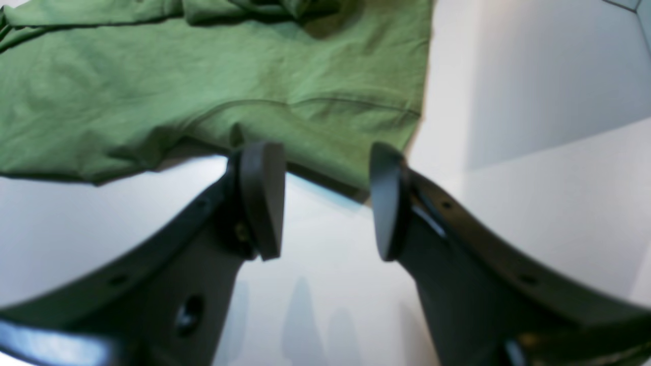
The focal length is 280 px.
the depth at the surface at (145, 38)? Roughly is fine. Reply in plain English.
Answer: The surface at (145, 38) sits about 30 centimetres away.
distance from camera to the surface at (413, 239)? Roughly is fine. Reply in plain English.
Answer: Depth: 9 centimetres.
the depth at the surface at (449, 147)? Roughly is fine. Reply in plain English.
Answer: It's about 21 centimetres away.
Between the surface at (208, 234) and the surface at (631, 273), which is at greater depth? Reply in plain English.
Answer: I'd go with the surface at (631, 273).
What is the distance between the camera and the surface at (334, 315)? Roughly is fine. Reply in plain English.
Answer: Roughly 18 centimetres from the viewpoint.
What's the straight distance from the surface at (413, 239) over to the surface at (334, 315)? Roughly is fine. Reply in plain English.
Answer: I get 12 centimetres.
